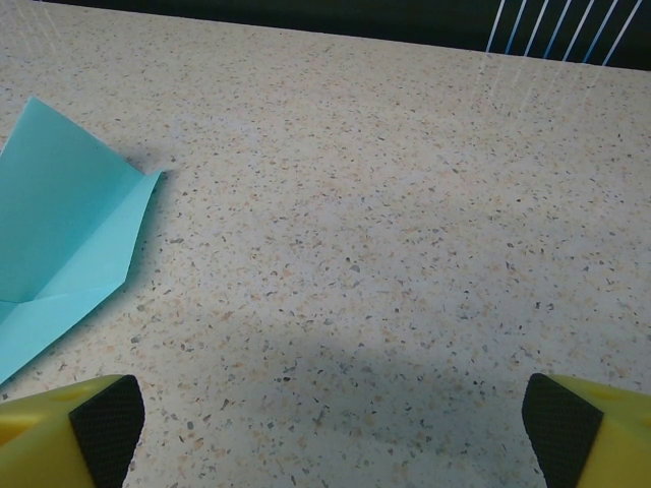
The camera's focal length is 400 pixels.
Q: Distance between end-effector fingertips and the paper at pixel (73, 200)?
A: 19.9 centimeters
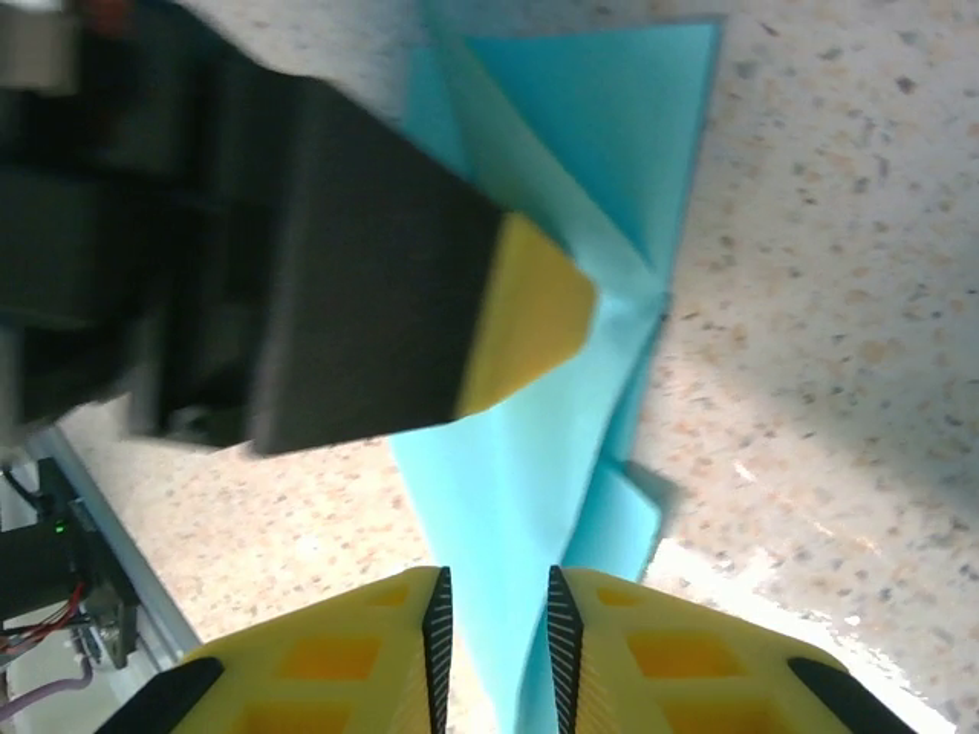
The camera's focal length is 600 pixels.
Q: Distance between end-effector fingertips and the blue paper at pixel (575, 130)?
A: 10.6 centimeters
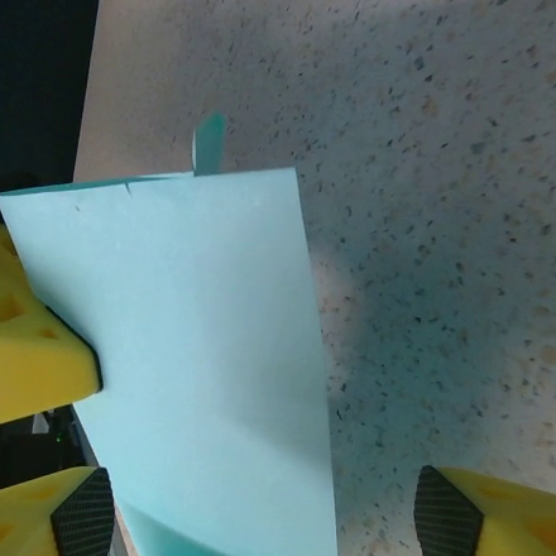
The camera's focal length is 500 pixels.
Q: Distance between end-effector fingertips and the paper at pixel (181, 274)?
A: 4.5 centimeters
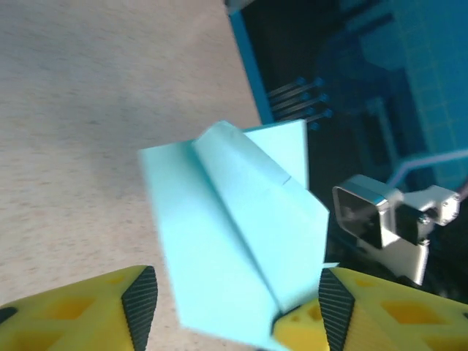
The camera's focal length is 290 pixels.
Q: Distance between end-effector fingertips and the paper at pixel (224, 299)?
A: 8.4 centimeters
